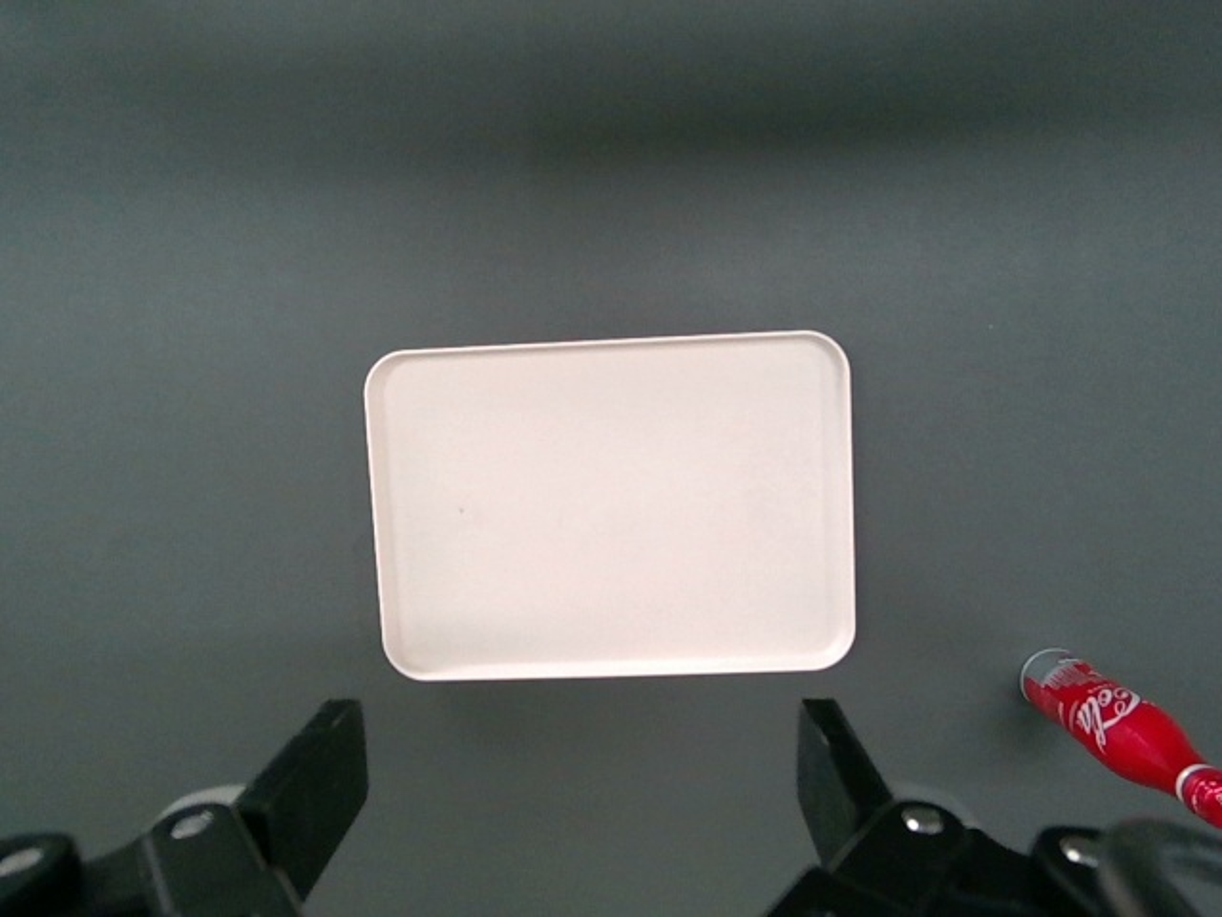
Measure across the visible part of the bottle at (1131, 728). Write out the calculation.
True size ~ 4.9 cm
Edges: (1109, 766), (1149, 701)
Size in the image = sqrt((1149 - 1109)**2 + (766 - 701)**2) = 76 px
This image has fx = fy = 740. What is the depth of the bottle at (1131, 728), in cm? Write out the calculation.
Depth = focal length * true size / size in the image = 740 * 4.9 / 76 = 47.7 cm
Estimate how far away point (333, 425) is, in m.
0.57
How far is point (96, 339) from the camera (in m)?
0.57
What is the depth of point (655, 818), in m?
0.59
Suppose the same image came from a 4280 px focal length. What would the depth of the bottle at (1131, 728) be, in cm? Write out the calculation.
Depth = focal length * true size / size in the image = 4280 * 4.9 / 76 = 275.9 cm
